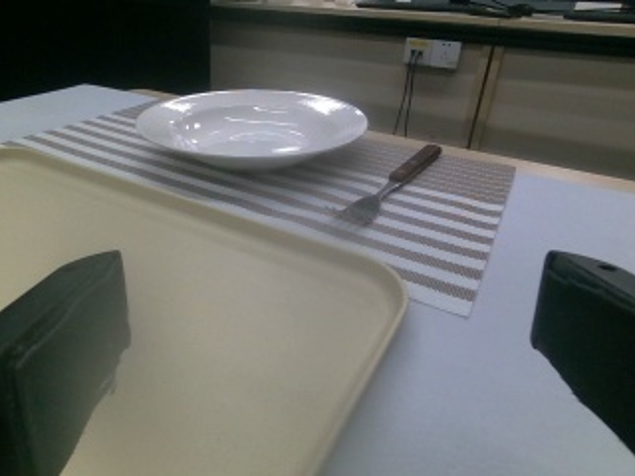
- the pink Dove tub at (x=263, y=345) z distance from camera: No pink Dove tub in this image.
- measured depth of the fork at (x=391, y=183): 36.1 cm.
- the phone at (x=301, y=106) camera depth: No phone in view.
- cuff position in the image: Not found.
